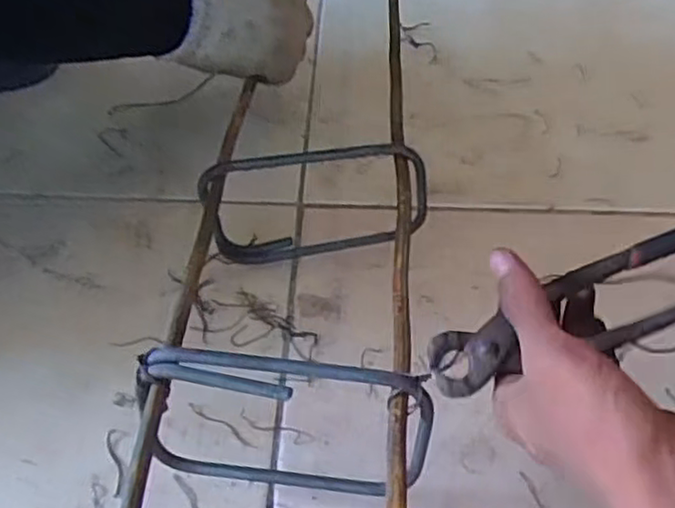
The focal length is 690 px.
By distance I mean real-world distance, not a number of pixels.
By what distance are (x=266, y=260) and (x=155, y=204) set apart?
10.4cm

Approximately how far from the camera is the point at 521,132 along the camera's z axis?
588mm

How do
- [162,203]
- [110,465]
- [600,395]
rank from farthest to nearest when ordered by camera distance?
[162,203]
[110,465]
[600,395]

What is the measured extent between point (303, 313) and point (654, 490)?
270 millimetres

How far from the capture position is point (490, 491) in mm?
377

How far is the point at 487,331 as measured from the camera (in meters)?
0.312

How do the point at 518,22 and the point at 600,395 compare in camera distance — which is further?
the point at 518,22

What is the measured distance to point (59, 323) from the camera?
447 millimetres

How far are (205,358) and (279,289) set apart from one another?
15.5 centimetres

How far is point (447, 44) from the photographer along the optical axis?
26.26 inches

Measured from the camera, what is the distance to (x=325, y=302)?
1.532 ft

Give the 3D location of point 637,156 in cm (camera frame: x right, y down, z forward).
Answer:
(24.9, -8.1, 57.0)

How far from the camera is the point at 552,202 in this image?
531mm

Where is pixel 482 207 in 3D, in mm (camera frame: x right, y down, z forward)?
(111, -36, 528)

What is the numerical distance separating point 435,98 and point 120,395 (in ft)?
1.202

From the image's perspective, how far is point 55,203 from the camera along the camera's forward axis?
20.47 inches

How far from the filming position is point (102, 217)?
0.512 m

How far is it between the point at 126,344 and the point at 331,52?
34.6 centimetres

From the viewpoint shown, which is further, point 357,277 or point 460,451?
point 357,277

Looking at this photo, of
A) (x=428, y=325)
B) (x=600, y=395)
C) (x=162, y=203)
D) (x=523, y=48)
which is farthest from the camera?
(x=523, y=48)

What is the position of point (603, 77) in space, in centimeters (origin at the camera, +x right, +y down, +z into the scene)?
(24.7, -16.4, 63.8)

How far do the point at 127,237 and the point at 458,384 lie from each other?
291mm

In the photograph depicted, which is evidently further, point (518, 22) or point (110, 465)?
point (518, 22)
